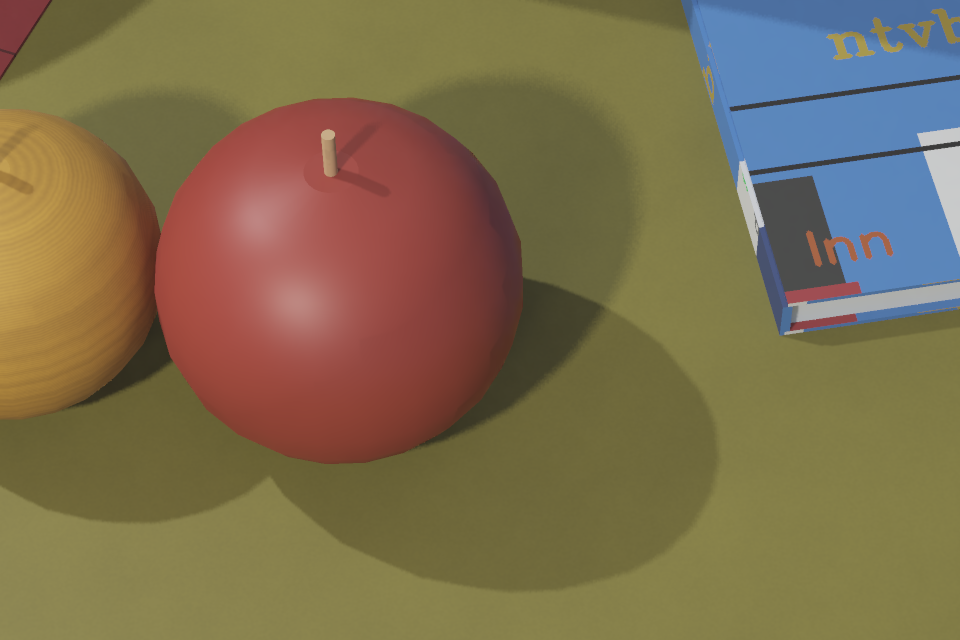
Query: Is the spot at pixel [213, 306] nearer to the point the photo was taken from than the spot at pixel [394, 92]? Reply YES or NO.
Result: YES
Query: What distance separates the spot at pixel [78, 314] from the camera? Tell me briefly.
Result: In this image, the depth of the spot at pixel [78, 314] is roughly 54.3 centimetres.
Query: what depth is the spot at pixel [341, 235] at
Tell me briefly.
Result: The spot at pixel [341, 235] sits 52.5 centimetres from the camera.
